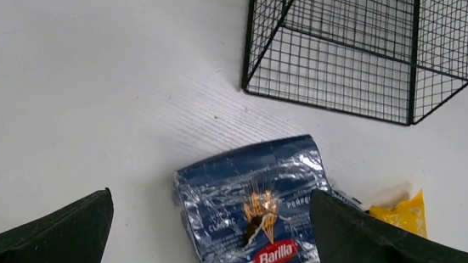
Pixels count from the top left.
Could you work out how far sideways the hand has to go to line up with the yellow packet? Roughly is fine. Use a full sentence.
The lateral move that lines the hand up with the yellow packet is 0.24 metres right.
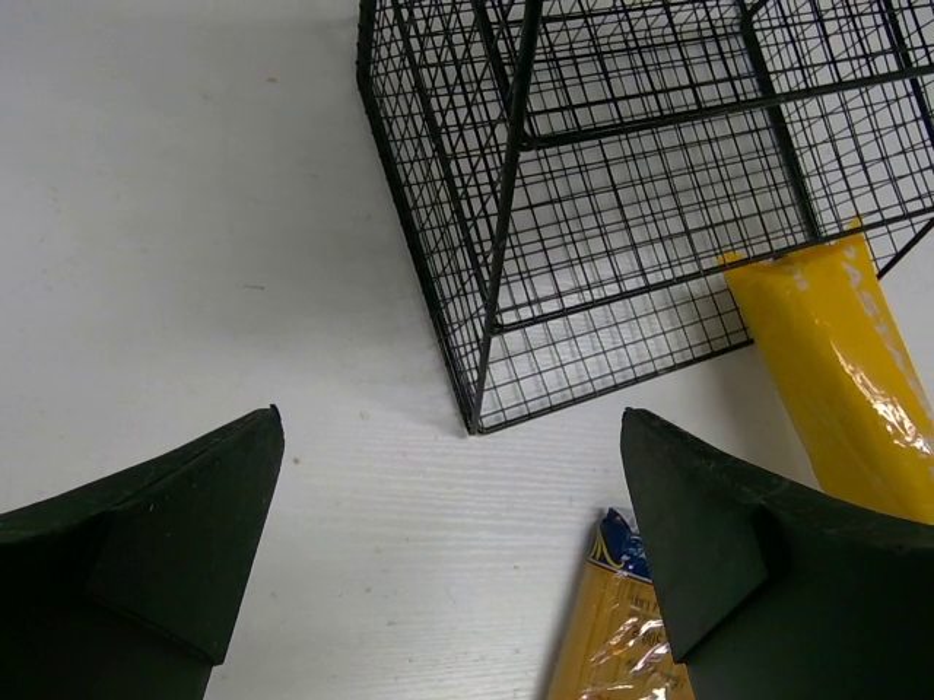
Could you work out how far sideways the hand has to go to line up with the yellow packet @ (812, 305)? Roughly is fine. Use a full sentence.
The lateral move that lines the hand up with the yellow packet @ (812, 305) is 0.17 metres right.
